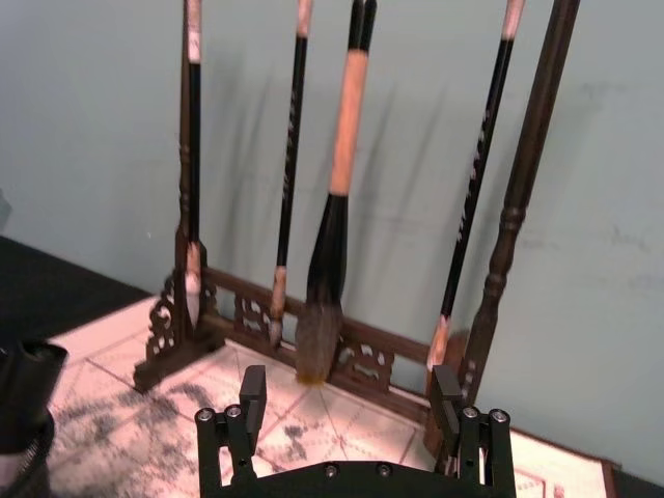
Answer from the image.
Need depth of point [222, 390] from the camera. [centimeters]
Roughly 37.3 centimeters from the viewpoint.
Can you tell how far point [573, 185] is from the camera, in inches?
Estimated at 12.4 inches.
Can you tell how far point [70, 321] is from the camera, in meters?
That's 0.456 meters.
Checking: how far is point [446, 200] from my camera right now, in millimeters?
Point [446, 200] sits about 358 millimeters away.
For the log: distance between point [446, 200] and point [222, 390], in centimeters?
It's about 26.5 centimeters.
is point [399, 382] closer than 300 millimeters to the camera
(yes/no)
No.
